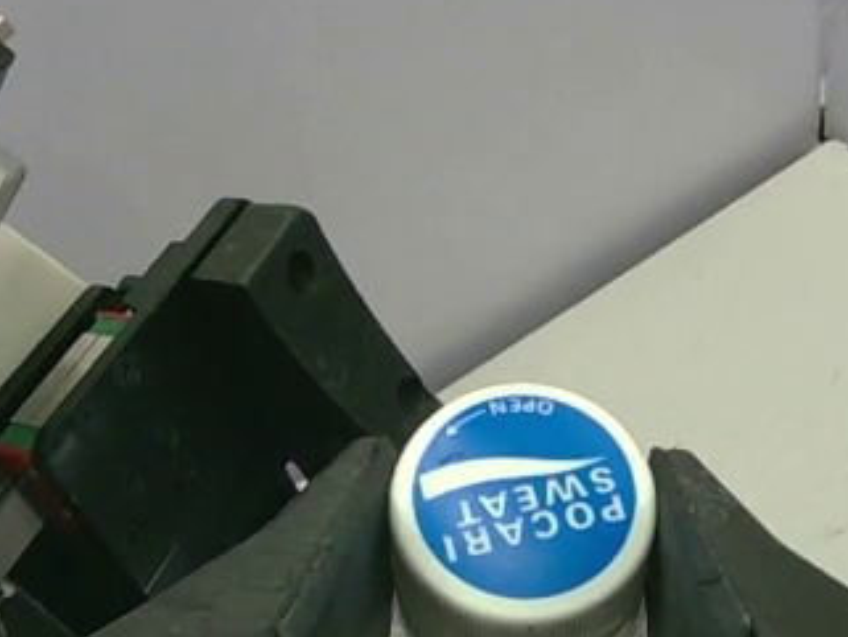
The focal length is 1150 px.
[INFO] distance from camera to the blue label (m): 0.128
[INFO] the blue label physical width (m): 0.025
